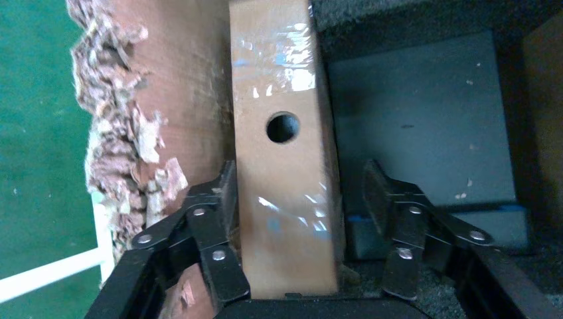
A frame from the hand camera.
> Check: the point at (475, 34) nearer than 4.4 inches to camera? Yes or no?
yes
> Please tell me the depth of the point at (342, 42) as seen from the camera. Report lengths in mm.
72 millimetres
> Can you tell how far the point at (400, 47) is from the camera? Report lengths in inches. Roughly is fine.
3 inches
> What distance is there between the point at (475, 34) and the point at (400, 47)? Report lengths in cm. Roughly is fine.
2 centimetres
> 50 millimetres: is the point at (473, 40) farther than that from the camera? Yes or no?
yes
